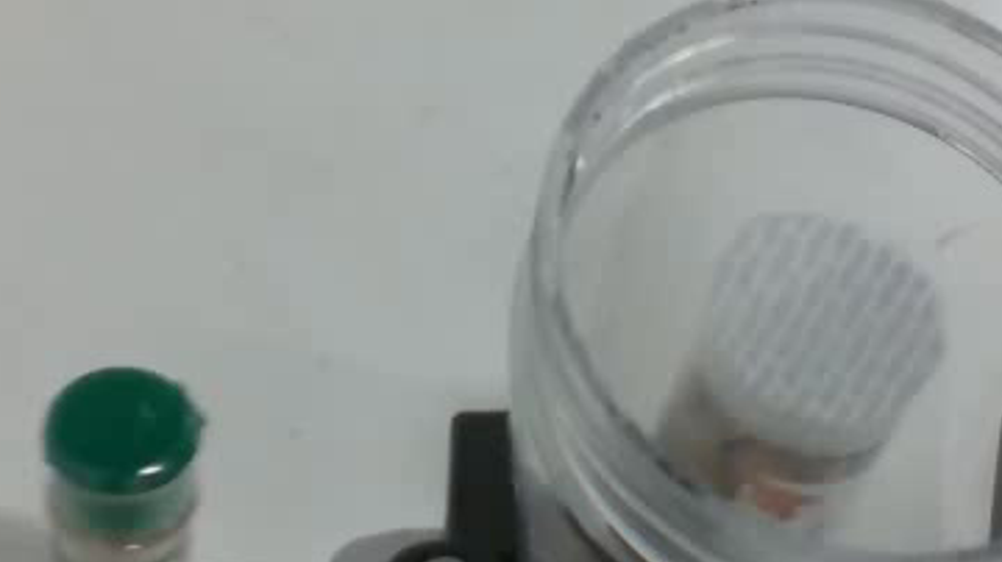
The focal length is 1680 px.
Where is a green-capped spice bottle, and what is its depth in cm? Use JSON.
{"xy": [121, 429], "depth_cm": 39.8}
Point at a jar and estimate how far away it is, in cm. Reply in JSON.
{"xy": [869, 112], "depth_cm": 19.0}
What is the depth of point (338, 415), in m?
0.534
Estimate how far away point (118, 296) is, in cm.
54.9
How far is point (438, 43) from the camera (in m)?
0.648
